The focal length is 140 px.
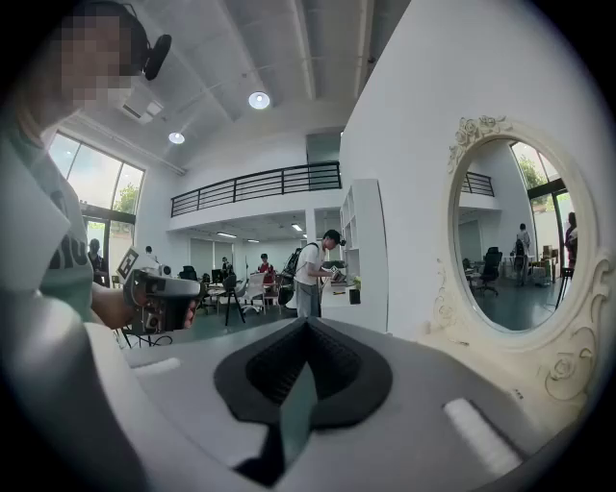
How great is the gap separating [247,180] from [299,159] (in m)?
1.548

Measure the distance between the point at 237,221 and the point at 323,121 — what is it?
4011mm

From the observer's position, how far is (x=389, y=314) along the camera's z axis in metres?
1.120

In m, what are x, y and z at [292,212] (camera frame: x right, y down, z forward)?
(-0.424, -0.814, 3.477)

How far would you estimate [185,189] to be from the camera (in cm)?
405.9

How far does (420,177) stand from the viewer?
0.605 m

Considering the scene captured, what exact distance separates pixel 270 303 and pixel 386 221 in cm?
310.7

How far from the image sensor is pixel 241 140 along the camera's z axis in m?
3.751

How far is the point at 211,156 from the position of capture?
3895mm

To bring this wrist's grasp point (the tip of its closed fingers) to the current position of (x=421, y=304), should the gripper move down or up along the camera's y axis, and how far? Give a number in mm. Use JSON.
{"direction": "down", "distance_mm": 274}

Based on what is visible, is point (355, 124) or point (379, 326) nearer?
point (379, 326)

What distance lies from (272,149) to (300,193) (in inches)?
70.64

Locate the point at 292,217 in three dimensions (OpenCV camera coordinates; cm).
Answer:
(-51.5, -84.6, 423.4)

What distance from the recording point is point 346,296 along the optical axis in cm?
142.5

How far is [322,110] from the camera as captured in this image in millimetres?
3374

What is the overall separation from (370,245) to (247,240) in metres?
6.259

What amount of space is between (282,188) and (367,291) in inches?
126.55

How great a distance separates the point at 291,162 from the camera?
3.646 metres

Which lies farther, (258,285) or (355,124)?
(258,285)

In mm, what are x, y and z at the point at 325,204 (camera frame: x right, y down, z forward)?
(374, -968, 3257)

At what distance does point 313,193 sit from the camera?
10.896 ft

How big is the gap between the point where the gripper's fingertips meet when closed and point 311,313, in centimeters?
174.7

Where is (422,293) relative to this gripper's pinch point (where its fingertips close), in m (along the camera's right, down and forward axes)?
(0.631, 0.210, 0.562)

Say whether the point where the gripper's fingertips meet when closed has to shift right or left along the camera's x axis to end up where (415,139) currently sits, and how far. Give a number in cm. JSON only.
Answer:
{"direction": "right", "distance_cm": 55.8}

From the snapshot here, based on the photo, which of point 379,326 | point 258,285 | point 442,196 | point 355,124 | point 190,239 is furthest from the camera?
point 190,239

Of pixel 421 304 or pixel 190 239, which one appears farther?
pixel 190 239

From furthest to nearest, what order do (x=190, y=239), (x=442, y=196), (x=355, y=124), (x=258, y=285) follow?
(x=190, y=239)
(x=258, y=285)
(x=355, y=124)
(x=442, y=196)
